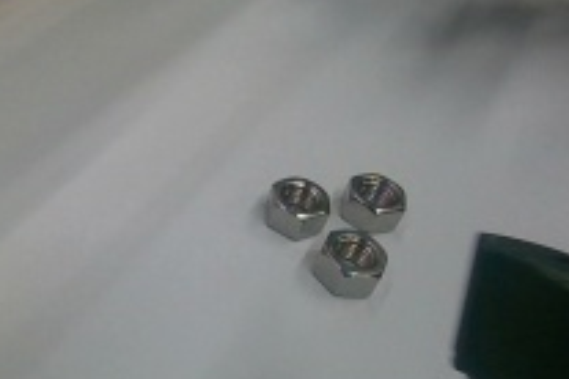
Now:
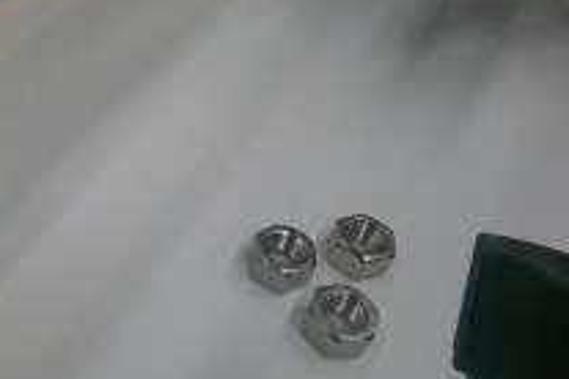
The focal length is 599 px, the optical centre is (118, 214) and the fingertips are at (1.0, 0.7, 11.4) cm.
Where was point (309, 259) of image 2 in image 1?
[323, 208]
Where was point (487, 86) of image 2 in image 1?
[503, 85]
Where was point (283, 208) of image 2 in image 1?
[300, 165]
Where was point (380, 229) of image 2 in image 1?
[392, 187]
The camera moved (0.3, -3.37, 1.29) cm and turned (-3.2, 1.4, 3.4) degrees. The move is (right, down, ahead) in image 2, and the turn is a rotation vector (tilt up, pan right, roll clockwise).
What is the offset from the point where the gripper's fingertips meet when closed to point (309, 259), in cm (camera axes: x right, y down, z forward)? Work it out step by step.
In image 1: (323, 208)
Lens distortion: small
Without the rotation = (323, 208) rotated by (3.2, -1.4, -3.4) degrees = (306, 163)
Shift in y = 163 − 259 = -96 px
Pixels from centre = 163 − 214 = -51 px
Depth = (focal length × move down − pixels from centre × move ahead) ÷ shift = (599 × (-3.37) − (-51) × 1.29) ÷ (-96) = (-2018.63 − (-65.79)) ÷ (-96) = -1952.84 ÷ (-96) = 20.3 cm
Right of the camera = (x − centre x) × depth ÷ focal length = (309 − 118) × 20.3 ÷ 599 = 6.5 cm
Down from the camera = (y − centre y) × depth ÷ focal length = (259 − 214) × 20.3 ÷ 599 = 1.5 cm
From the fingertips = (right, down, depth) − fingertips = (6.5, 1.5, 20.3) − (1.0, 0.7, 11.4) = (5.5, 0.8, 8.9) cm
Would closing now pinch that exact spot? no
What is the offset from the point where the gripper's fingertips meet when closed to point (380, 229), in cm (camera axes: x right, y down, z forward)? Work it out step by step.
In image 1: (392, 187)
Lens distortion: small
Without the rotation = (392, 187) rotated by (3.2, -1.4, -3.4) degrees = (373, 138)
Shift in y = 138 − 229 = -91 px
Pixels from centre = 138 − 214 = -76 px
Depth = (focal length × move down − pixels from centre × move ahead) ÷ shift = (599 × (-3.37) − (-76) × 1.29) ÷ (-91) = (-2018.63 − (-98.04)) ÷ (-91) = -1920.59 ÷ (-91) = 21.1 cm
Right of the camera = (x − centre x) × depth ÷ focal length = (380 − 118) × 21.1 ÷ 599 = 9.2 cm
Down from the camera = (y − centre y) × depth ÷ focal length = (229 − 214) × 21.1 ÷ 599 = 0.5 cm
From the fingertips = (right, down, depth) − fingertips = (9.2, 0.5, 21.1) − (1.0, 0.7, 11.4) = (8.2, -0.2, 9.7) cm
Would closing now pinch that exact spot? no
